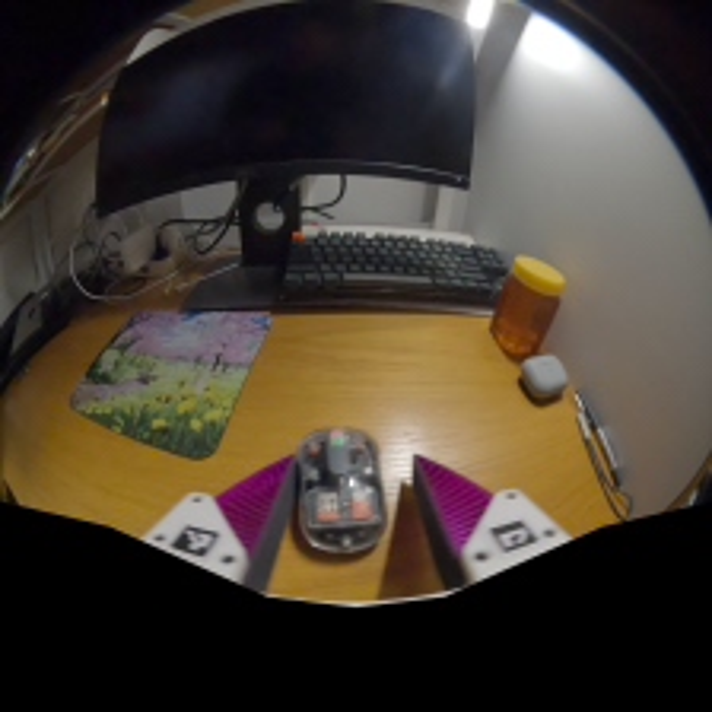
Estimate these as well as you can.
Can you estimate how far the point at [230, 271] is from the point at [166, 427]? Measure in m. The straight-line distance between the point at [166, 427] and the point at [230, 271] is 0.307m.
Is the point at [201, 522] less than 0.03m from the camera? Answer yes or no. no
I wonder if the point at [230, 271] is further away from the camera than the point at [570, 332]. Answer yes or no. yes
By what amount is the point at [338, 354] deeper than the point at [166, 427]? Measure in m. Taking the point at [166, 427] as the reference, the point at [338, 354] is farther away by 0.096m.
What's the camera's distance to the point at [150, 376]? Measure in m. The z-distance from the camera to the point at [150, 376] is 0.253m.
